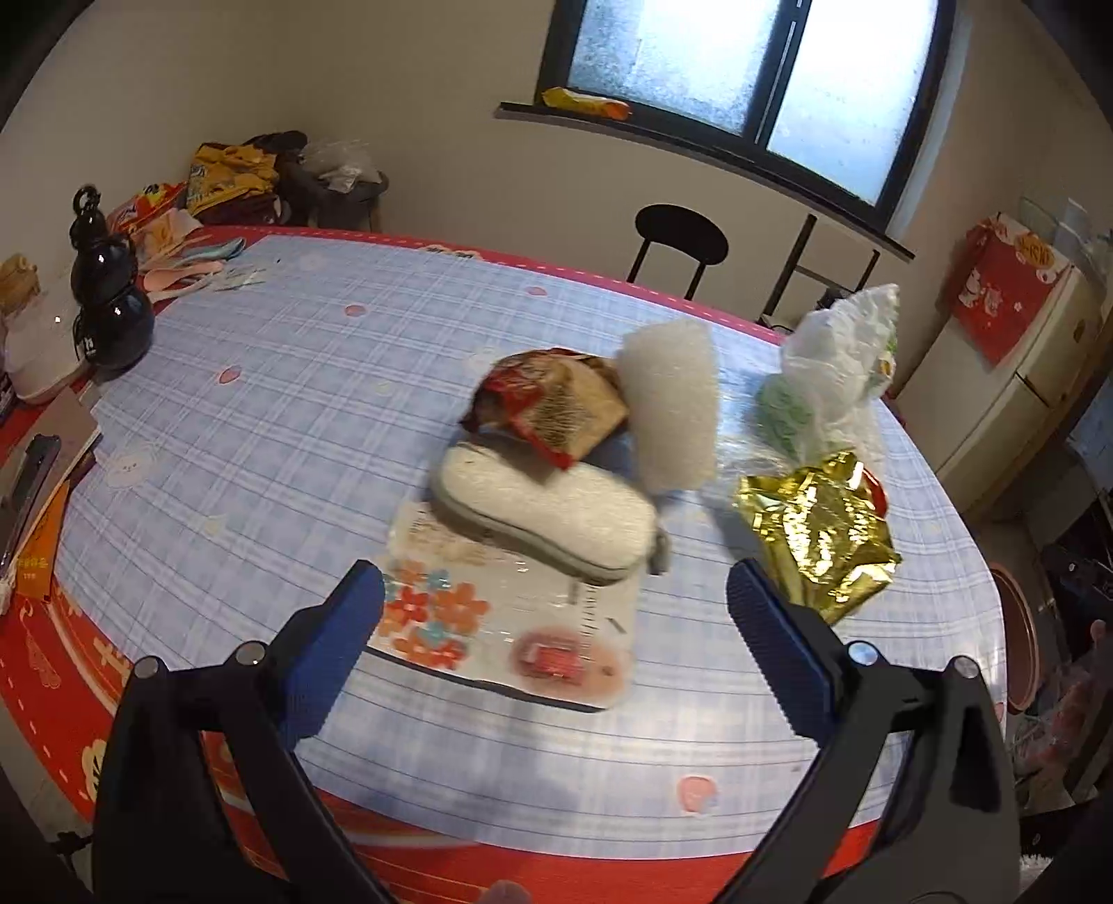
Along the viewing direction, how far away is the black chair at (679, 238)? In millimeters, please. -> 955 millimeters
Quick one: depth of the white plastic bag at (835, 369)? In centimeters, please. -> 30.9 centimeters
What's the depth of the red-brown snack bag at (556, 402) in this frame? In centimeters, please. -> 27.9 centimeters
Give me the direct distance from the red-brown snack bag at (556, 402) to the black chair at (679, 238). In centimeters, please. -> 88.9 centimeters
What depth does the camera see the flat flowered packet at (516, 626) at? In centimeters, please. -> 23.3 centimeters
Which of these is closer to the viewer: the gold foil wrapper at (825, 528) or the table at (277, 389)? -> The gold foil wrapper
